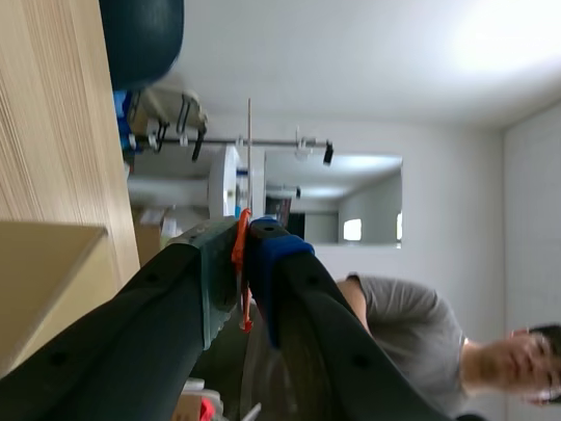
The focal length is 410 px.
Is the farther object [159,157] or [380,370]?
[159,157]

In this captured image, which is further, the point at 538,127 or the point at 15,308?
the point at 538,127

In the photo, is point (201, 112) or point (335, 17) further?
point (201, 112)

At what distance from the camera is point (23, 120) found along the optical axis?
0.298 meters

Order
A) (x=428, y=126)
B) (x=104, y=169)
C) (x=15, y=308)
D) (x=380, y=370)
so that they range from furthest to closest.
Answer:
(x=428, y=126) > (x=104, y=169) > (x=15, y=308) > (x=380, y=370)

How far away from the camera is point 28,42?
303 mm

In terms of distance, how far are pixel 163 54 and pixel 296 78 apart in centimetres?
156.3

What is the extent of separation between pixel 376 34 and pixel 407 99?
668 millimetres

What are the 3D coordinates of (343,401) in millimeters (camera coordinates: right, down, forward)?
(9, 27, 57)

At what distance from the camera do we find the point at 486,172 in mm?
2512

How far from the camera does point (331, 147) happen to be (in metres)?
1.817

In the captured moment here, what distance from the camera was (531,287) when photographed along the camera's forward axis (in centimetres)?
224.2

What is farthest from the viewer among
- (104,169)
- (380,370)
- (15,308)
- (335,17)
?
(335,17)

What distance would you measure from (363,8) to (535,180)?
1482 millimetres

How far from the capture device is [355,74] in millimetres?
1907

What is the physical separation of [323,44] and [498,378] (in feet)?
4.412

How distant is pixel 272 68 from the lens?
6.163 ft

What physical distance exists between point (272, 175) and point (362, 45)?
1.335 m

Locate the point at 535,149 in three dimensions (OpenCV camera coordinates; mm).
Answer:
(1418, -341, 2234)

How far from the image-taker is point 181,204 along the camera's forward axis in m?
2.344

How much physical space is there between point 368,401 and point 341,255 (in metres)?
2.482

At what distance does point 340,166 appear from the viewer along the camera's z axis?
8.798 ft

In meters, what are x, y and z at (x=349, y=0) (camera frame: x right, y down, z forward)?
(0.236, -0.716, 1.389)
